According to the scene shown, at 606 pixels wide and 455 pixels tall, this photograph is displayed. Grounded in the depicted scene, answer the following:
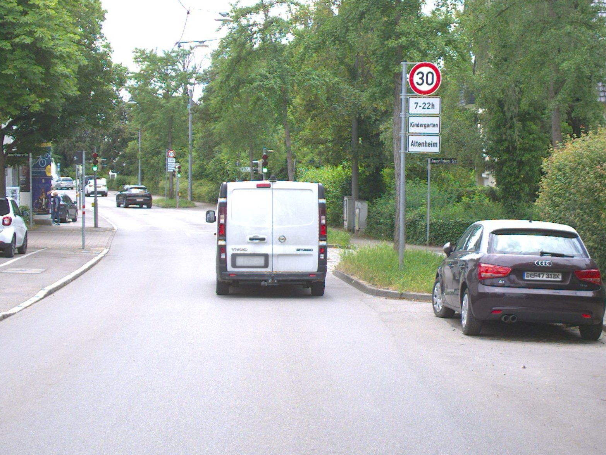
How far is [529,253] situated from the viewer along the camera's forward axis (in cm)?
1587

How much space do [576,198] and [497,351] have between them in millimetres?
11463

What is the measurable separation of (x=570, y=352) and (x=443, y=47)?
13606 millimetres

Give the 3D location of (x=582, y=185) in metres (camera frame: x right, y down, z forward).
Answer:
(5.20, -0.78, 24.69)

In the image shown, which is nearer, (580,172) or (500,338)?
(500,338)

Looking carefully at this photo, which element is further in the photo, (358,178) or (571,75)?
(358,178)

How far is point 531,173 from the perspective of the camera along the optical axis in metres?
43.4

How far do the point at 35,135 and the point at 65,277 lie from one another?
1129 inches

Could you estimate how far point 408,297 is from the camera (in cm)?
2192

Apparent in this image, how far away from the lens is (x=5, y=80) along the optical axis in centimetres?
4364

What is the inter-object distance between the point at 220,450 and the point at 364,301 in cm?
1344

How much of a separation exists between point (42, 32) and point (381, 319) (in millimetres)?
22100

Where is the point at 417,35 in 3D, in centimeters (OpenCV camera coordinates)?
(242, -404, 2812)

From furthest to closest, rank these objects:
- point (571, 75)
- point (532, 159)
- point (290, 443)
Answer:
point (532, 159), point (571, 75), point (290, 443)

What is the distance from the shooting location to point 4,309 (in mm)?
19594

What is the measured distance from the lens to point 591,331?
16.2 meters

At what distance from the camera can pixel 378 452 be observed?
8254 millimetres

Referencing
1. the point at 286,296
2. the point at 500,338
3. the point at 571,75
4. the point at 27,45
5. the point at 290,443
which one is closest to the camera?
the point at 290,443

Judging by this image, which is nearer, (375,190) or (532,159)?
(532,159)

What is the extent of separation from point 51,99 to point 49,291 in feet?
72.9

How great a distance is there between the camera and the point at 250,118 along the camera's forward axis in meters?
63.7

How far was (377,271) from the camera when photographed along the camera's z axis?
25.0m

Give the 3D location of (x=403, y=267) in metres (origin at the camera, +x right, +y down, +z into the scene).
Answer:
(1.82, 0.71, 24.12)
